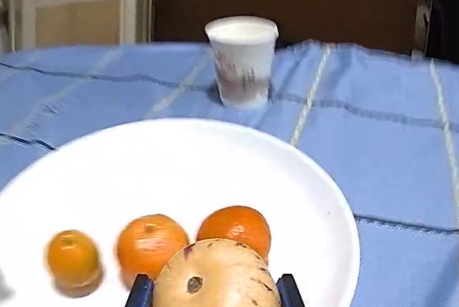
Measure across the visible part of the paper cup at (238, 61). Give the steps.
Real size ≈ 6.0 cm
Edges: (214, 61), (273, 61)
Size in pixels = 273 - 214 = 59 px
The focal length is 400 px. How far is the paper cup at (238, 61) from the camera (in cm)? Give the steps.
Depth = focal length · real size / size in pixels = 400 · 6.0 / 59 = 40.7 cm
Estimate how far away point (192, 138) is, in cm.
33.5
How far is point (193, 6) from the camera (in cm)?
119.7
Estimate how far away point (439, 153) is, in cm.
34.6
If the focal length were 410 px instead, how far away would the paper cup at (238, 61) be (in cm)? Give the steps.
Depth = focal length · real size / size in pixels = 410 · 6.0 / 59 = 41.7 cm
